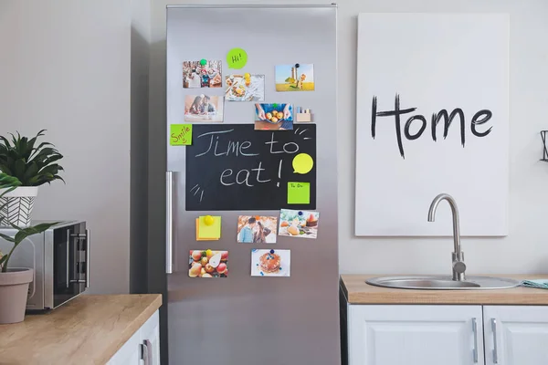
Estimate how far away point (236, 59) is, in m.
2.164
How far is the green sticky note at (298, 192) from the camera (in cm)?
213.5
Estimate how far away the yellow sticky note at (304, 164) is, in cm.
214.1
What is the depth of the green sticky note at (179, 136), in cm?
214.5
